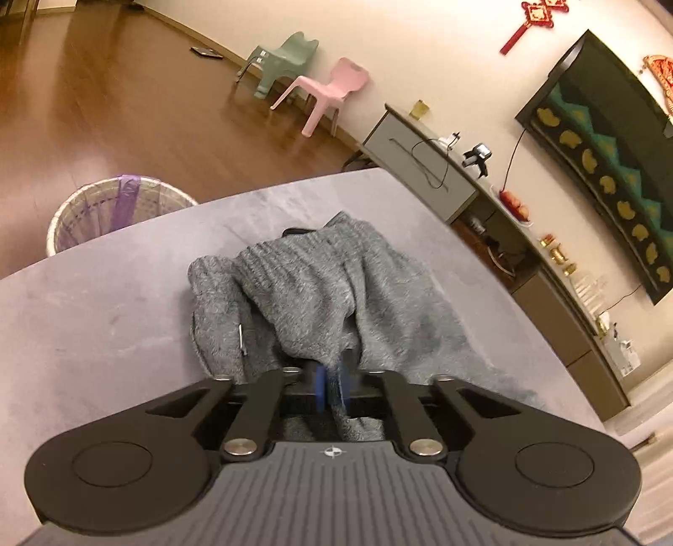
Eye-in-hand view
Would the spot at pixel (257, 227) be farther from the viewpoint than the spot at pixel (149, 319)? Write 1 for yes and 0 for no.
=> 1
Which is farther from the spot the photo was taken from, the spot at pixel (178, 202) or the spot at pixel (585, 381)?
=> The spot at pixel (585, 381).
How far is the spot at pixel (213, 124) away from the spot at pixel (257, 227)?
=> 1.41 metres.
